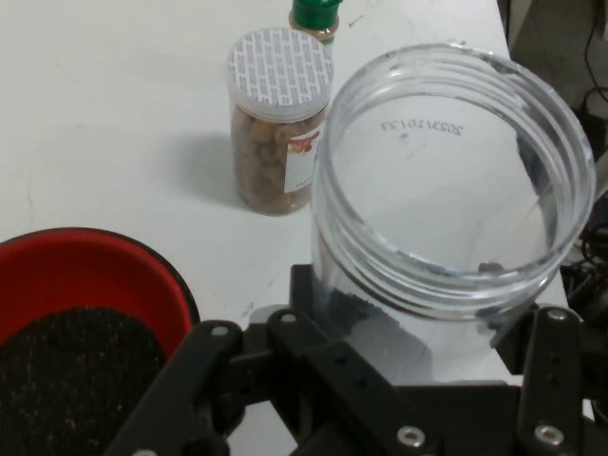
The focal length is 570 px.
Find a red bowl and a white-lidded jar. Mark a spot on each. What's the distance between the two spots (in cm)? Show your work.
Red bowl: pixel (64, 268), depth ≈ 35.4 cm
White-lidded jar: pixel (279, 66), depth ≈ 34.4 cm
Offset in the image plane ≈ 17.9 cm
Depth offset = 35.4 − 34.4 = 1.0 cm
Straight-line distance = √(offset in the image plane² + depth offset²) = √(17.9² + 1.0²) = 17.9 cm
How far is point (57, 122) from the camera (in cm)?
46.0
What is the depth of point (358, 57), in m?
0.522
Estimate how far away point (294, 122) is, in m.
0.342
